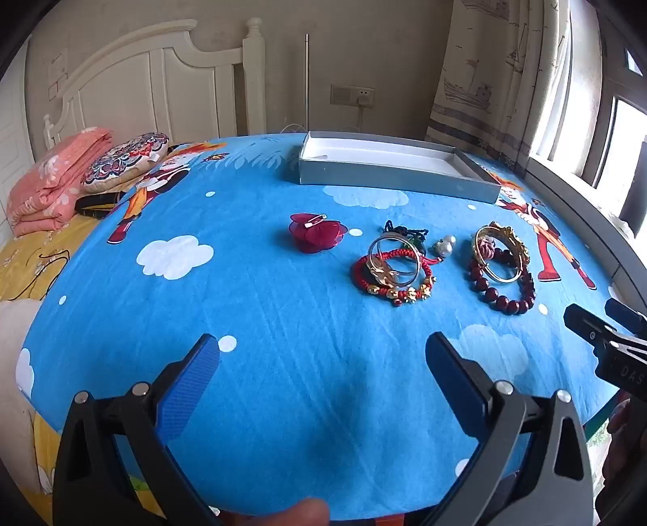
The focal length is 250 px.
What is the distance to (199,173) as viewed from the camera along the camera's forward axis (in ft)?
1.091

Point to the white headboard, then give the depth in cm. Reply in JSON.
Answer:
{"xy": [161, 89], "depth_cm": 69.2}

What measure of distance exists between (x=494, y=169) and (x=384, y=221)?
1.392ft

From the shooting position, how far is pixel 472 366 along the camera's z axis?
0.075 m

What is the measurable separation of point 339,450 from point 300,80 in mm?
1067

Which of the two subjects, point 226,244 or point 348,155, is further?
point 348,155

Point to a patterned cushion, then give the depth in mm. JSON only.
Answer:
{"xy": [121, 161], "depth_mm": 531}

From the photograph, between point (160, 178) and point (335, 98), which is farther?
point (335, 98)

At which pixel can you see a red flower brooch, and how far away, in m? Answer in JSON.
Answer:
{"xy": [318, 234], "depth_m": 0.195}

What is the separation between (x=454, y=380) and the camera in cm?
7.9

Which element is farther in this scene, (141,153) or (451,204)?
(141,153)

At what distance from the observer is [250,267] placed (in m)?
0.194

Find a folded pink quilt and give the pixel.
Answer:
(53,182)

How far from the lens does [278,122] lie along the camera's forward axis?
2.947ft

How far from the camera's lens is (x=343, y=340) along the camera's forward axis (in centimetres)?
15.0

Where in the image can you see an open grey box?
(387, 163)

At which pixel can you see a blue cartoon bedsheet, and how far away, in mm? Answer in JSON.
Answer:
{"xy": [263, 307], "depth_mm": 166}

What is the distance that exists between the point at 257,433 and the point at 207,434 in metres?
0.029

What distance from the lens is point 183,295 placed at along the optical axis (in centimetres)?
16.9

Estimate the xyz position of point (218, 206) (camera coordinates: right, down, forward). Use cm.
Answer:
(-11.8, -6.8, 26.2)

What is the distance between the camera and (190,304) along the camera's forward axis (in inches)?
6.48

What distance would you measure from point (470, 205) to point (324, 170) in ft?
0.653

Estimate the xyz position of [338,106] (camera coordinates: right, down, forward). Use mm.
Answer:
(64, -640, 852)
